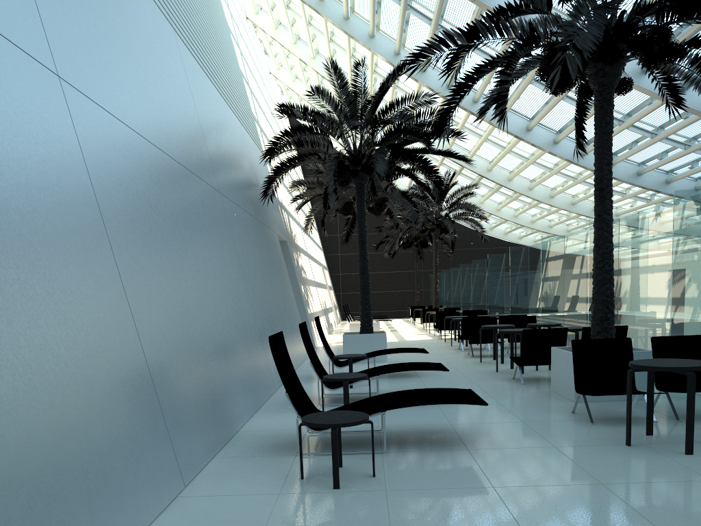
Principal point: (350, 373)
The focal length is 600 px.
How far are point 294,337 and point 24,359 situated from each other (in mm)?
10626

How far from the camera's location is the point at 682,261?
756 cm

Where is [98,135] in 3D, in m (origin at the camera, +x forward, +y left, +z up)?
(4.96, 2.09, 1.99)

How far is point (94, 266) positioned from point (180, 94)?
530 centimetres

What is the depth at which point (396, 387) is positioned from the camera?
973cm

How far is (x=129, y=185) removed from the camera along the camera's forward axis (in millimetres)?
5375

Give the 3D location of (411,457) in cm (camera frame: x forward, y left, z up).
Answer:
(550, -56, -77)

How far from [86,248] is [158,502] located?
6.10 ft

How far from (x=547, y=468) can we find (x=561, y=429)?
1476 millimetres

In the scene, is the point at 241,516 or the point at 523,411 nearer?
the point at 241,516

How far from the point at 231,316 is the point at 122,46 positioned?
3.29 meters

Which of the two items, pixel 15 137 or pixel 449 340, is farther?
pixel 449 340

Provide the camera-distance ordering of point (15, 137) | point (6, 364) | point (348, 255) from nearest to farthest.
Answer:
point (6, 364), point (15, 137), point (348, 255)

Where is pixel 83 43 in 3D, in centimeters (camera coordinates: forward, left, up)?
(517, 231, 286)

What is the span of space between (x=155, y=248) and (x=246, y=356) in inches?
112

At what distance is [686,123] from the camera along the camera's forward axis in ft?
47.6

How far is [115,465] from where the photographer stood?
3789 millimetres

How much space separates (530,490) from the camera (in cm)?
445

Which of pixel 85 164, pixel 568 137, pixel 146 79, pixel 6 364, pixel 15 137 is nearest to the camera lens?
pixel 6 364

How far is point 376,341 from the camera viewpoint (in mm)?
13490

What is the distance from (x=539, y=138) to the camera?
18994 mm

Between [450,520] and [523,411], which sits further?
[523,411]

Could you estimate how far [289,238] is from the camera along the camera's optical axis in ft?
60.7
